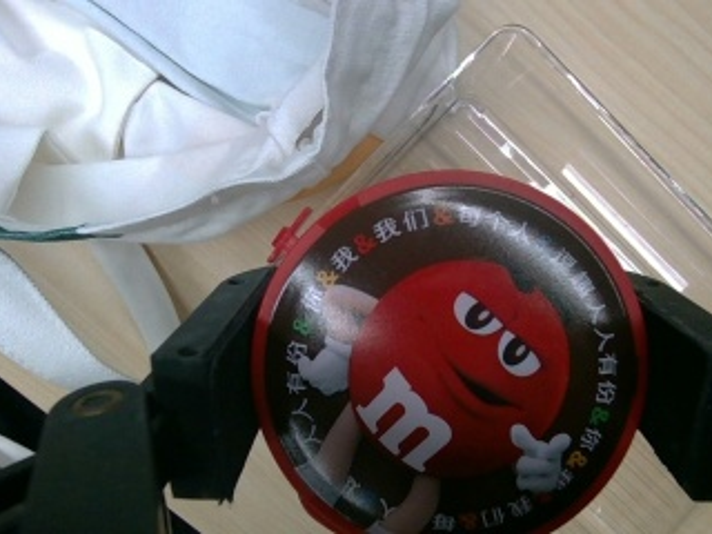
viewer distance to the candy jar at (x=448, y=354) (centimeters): 6.7
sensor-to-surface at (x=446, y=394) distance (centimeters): 6.8
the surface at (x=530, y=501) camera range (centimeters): 6.8
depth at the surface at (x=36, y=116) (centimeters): 23.0
